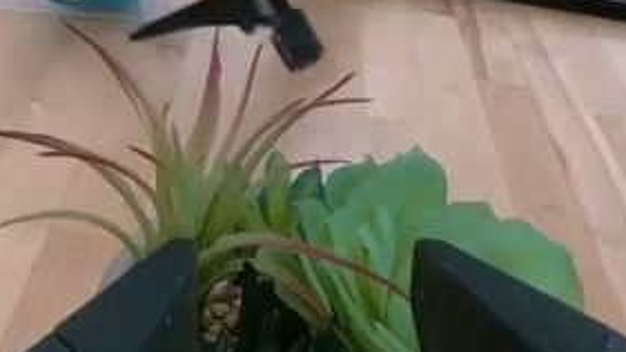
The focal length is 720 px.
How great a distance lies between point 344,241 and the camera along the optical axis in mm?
189

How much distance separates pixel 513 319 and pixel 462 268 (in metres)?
0.016

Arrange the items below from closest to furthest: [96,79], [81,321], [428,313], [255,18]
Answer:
[81,321]
[428,313]
[255,18]
[96,79]

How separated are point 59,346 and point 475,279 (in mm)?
50

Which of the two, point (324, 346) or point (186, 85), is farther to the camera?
point (186, 85)

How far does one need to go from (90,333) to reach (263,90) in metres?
0.471

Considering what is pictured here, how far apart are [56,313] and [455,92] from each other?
364mm

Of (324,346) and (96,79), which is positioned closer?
(324,346)

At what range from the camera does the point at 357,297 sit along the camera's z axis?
0.181 meters

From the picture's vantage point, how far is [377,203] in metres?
0.206

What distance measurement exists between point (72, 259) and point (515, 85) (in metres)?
0.395

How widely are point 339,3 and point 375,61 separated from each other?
0.321 ft

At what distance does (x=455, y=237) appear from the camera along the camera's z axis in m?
0.216

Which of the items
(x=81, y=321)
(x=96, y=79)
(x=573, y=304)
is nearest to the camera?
(x=81, y=321)

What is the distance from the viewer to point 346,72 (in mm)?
579

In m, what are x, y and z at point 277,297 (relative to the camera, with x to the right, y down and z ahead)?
(-0.009, 0.030, 0.182)

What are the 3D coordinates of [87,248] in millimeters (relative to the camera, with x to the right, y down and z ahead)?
(-122, 39, 384)

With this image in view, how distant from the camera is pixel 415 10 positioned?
2.270 ft

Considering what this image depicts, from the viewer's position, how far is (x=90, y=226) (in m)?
0.397

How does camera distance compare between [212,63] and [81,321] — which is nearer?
[81,321]

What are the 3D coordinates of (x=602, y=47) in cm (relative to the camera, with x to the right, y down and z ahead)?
(26.6, -11.9, 69.9)

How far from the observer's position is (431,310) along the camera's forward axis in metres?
0.100

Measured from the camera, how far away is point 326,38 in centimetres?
61.6
